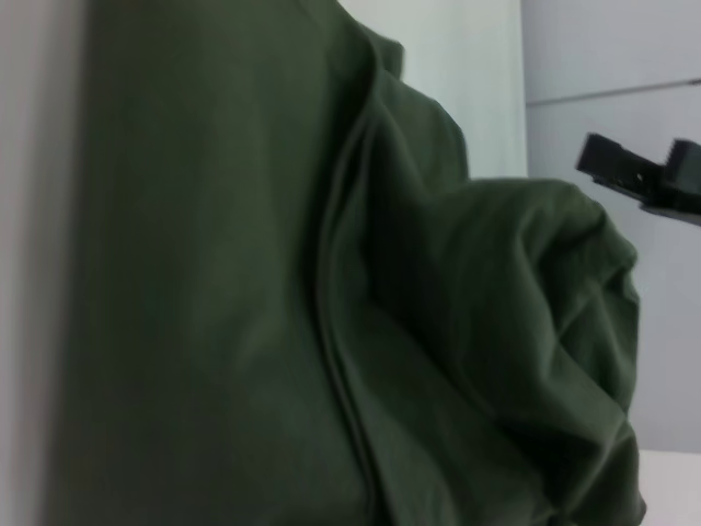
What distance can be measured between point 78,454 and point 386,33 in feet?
0.912

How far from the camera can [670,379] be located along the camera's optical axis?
0.678m

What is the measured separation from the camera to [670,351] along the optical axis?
2.214 ft

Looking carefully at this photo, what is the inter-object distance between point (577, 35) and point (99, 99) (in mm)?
618

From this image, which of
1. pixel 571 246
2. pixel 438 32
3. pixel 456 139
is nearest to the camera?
pixel 571 246

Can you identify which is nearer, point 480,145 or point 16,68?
point 16,68

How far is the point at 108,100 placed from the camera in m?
0.175

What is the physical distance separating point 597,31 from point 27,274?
2.138 ft

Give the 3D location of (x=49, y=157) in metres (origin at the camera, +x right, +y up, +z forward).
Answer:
(-0.072, 0.027, 0.164)

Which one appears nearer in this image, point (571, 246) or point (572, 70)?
point (571, 246)

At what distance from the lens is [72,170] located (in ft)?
0.555

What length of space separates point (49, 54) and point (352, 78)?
0.155m

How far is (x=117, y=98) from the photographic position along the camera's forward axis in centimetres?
17.7

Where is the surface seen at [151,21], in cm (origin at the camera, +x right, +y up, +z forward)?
(-5.3, 6.8, 18.7)

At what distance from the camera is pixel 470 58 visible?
1.681ft

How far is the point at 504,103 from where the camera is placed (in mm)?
606

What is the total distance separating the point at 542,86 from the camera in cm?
70.1

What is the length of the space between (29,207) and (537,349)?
0.177 meters

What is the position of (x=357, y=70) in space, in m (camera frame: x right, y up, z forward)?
(0.006, 0.088, 0.300)

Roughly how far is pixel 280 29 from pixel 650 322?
1.850 ft

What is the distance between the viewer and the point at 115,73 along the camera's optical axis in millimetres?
177

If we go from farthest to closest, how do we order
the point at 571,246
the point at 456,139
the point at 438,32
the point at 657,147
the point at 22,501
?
the point at 657,147 > the point at 438,32 > the point at 456,139 > the point at 571,246 > the point at 22,501

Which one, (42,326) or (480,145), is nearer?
(42,326)
